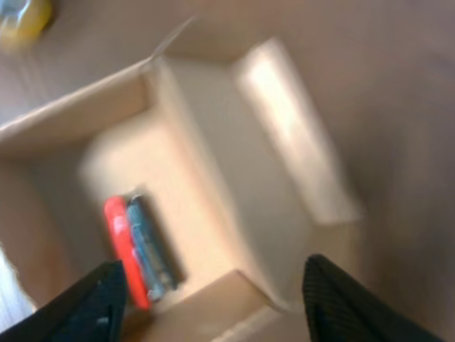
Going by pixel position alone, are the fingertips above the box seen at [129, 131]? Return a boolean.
False.

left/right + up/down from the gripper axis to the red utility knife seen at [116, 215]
9.3 centimetres to the left, 9.2 centimetres down.

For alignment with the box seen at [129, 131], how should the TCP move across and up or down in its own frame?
8.3 centimetres to the left, 2.2 centimetres down.

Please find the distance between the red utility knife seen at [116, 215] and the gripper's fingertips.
22.2 centimetres.

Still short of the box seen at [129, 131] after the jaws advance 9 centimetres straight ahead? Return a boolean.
True

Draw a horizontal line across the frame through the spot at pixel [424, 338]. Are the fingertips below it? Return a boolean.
False.

